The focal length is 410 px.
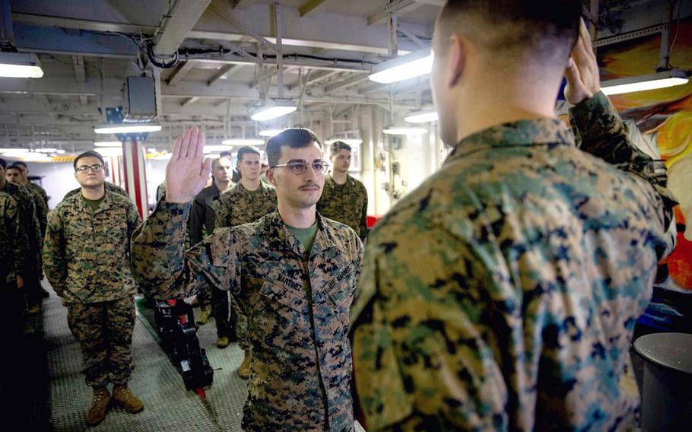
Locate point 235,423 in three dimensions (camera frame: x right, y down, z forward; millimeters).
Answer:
(-863, 1617, 3197)

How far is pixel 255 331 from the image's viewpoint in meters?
1.76

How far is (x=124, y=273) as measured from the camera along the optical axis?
11.5 ft

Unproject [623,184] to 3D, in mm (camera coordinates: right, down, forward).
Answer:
(563, -64, 830)

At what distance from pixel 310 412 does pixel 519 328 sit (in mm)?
1315

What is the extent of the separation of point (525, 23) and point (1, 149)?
13773 mm

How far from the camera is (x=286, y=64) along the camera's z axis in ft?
19.5

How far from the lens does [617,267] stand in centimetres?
76

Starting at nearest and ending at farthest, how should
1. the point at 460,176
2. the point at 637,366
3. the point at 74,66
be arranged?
the point at 460,176 < the point at 637,366 < the point at 74,66

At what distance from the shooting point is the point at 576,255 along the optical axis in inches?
27.6

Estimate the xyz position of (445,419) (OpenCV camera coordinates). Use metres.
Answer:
(0.15, 0.31, 0.62)

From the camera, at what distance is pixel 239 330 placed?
3537mm

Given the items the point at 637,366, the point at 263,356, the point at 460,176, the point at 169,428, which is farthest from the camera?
the point at 637,366

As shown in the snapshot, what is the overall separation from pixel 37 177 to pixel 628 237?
2010 cm

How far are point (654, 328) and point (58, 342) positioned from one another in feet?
23.2

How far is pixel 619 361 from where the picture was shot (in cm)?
78

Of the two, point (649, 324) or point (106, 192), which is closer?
point (106, 192)

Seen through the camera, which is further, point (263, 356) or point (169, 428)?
point (169, 428)

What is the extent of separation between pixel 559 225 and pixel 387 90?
10.5 m

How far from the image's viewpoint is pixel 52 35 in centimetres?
498

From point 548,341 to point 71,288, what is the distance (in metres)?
3.74

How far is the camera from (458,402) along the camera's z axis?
0.61 metres

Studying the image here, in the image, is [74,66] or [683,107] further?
[74,66]
